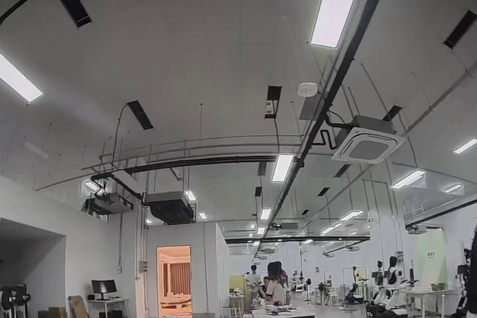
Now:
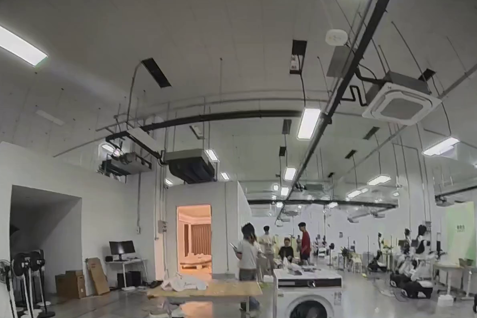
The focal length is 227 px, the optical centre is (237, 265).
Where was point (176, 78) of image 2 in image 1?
[158, 122]
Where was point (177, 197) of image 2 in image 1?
[157, 237]
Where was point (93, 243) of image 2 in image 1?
[76, 281]
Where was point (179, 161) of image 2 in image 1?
[160, 202]
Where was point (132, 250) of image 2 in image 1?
[113, 289]
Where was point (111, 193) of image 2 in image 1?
[94, 231]
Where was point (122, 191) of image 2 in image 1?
[104, 230]
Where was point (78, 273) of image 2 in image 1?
[61, 310]
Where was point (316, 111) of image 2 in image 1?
[289, 156]
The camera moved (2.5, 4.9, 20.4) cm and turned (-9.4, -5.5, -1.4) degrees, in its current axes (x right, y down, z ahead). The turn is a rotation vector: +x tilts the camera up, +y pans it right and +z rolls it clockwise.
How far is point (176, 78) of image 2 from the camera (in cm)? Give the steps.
Match in image 1: (158, 122)
Lens distortion: too large to triangulate
Depth by eye ≈ 422.4 cm
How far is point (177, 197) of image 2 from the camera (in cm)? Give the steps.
Match in image 1: (157, 237)
Lens distortion: small
Without the rotation = (157, 237) rotated by (9.4, 5.5, 1.4) degrees = (180, 198)
Shift in x = 180 - 177 = 3 px, too small to triangulate
Depth by eye ≈ 689.0 cm
